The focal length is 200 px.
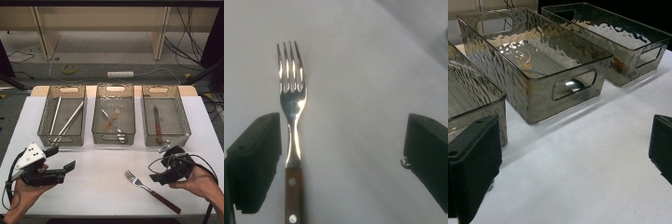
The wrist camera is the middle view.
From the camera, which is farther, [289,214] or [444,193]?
[289,214]

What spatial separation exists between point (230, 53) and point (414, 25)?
0.579 feet

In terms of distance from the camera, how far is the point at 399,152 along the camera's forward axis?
0.166 m

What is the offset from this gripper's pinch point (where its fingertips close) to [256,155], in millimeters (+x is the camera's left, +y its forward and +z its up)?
(30, -45, -8)

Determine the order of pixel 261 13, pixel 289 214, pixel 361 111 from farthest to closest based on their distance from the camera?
pixel 261 13 > pixel 361 111 > pixel 289 214

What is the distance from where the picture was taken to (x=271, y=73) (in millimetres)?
186

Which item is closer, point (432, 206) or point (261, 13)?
point (432, 206)

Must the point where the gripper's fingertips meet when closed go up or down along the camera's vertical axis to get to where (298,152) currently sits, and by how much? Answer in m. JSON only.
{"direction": "down", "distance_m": 0.028}

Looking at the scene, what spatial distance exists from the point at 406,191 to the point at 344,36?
0.469 feet

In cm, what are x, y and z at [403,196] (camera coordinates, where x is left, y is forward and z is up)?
(-5.2, 15.9, -6.5)

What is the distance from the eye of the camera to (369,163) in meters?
0.165

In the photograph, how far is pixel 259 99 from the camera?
0.595 ft

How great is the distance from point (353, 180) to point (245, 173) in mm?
113

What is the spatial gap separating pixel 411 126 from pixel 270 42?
0.517 feet

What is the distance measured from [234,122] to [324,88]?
87 mm

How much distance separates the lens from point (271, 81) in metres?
0.184

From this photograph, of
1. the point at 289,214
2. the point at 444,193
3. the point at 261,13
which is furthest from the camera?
the point at 261,13

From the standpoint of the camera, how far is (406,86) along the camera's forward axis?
0.177 metres

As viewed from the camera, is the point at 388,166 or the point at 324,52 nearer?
the point at 388,166

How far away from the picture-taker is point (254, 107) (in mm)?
180

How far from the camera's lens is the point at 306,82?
182 mm

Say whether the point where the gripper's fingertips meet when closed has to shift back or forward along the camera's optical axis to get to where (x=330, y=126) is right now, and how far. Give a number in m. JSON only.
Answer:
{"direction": "forward", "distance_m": 0.060}

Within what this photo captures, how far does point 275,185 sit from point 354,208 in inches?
2.60

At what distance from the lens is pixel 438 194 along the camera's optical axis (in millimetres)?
78

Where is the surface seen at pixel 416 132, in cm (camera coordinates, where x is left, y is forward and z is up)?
(-3.5, 9.1, -0.9)

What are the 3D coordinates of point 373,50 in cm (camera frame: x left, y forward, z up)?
(-3.4, 18.5, 5.5)

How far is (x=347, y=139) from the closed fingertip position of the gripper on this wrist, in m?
0.060
